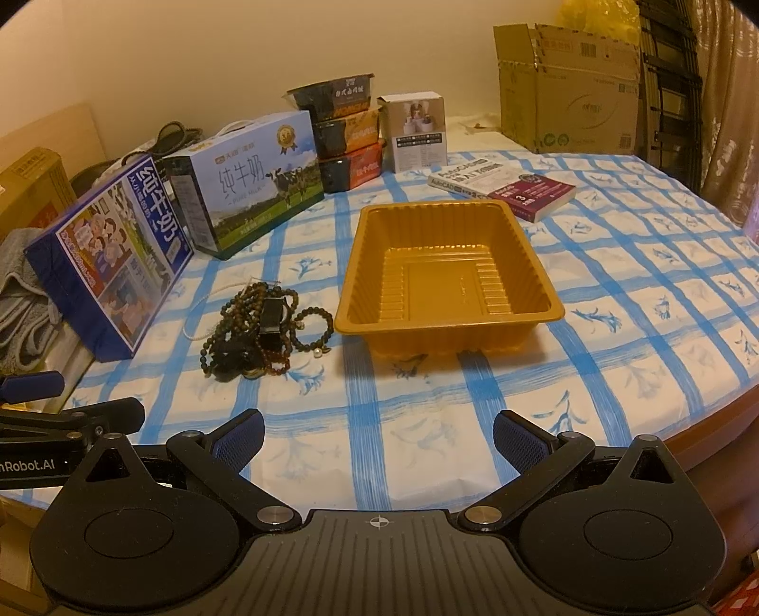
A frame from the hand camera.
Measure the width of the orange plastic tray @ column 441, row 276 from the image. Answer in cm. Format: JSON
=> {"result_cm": 21.3}
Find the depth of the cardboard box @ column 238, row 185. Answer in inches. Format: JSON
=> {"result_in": 21.4}
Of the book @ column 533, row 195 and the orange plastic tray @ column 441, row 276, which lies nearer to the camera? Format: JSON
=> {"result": "orange plastic tray"}
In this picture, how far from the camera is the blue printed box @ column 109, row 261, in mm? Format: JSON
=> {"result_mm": 389}
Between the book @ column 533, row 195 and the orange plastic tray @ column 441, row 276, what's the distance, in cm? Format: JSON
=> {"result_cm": 30.5}
